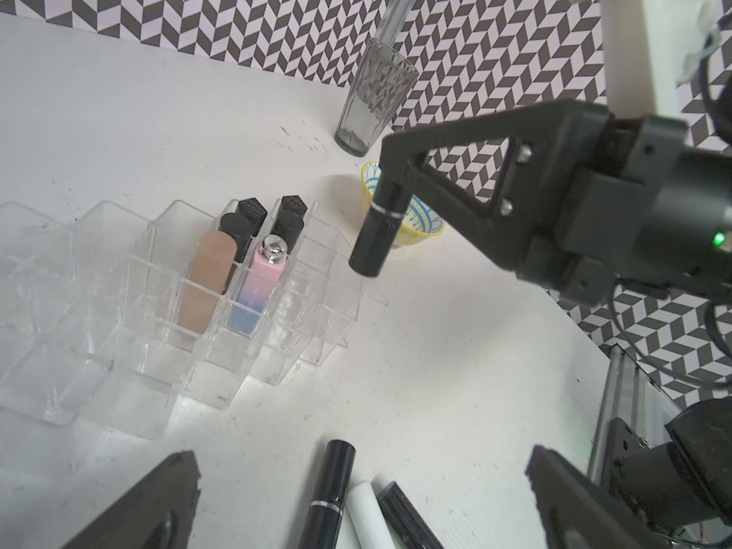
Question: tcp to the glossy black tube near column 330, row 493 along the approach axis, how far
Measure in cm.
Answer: Approximately 6.5cm.

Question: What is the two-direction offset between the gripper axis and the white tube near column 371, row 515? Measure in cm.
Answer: Go 1.3cm right and 13.8cm down.

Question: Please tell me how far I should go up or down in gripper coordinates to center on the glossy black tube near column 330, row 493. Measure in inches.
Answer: Shift 4.8in down.

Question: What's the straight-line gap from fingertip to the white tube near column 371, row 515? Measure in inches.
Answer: Estimated at 6.0in.

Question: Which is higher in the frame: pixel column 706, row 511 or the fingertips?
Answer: In the frame, the fingertips appear higher than pixel column 706, row 511.

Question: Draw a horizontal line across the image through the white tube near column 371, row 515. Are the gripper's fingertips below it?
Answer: No.

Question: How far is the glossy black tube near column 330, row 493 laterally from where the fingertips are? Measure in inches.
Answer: Approximately 0.5in left.

